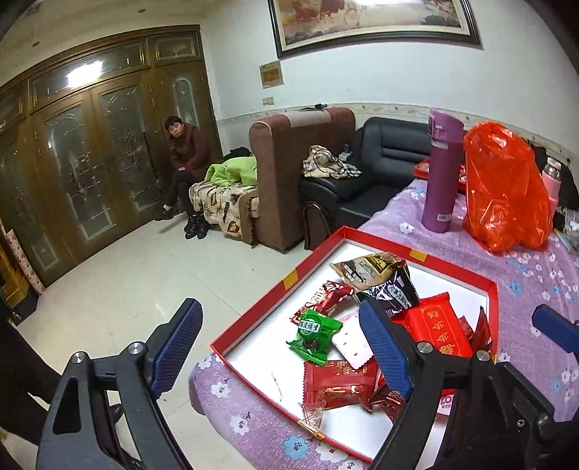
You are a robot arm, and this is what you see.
Prompt: I want to know how far the surface at column 187, row 198 is from the camera.
Options: 2.1 feet | 3.8 feet | 6.9 feet
Response: 6.9 feet

Prompt: Give me the depth of the surface at column 184, row 191.
Options: 6.8 feet | 3.2 feet
Response: 6.8 feet

Prompt: The surface at column 154, row 273 or the surface at column 167, row 402, which one's closer?
Options: the surface at column 167, row 402 | the surface at column 154, row 273
Response: the surface at column 167, row 402

Prompt: From the camera's point of view, which is nearer: the surface at column 241, row 310 or the surface at column 94, row 155?
Options: the surface at column 241, row 310 | the surface at column 94, row 155
Response: the surface at column 241, row 310

Prompt: I need to know: is the surface at column 224, row 257 over 9 feet from the camera?
Options: Yes | No
Response: No

